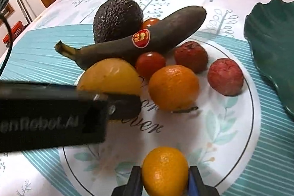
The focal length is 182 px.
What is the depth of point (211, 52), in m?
0.18
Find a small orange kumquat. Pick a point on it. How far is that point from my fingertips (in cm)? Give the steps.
Where the fingertips would meet: at (166, 173), depth ≈ 12.9 cm
Small orange kumquat: at (165, 173), depth ≈ 10.4 cm
Ahead = object depth - fingertip depth = 10.4 - 12.9 = -2.5 cm
Right of the fingertips ≈ -0.1 cm
Down from the fingertips ≈ -0.7 cm
Straight-line distance = √(ahead² + right² + down²) = √((-2.5)² + (-0.1)² + (-0.7)²) = 2.6 cm
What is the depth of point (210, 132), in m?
0.14
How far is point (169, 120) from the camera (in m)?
0.15
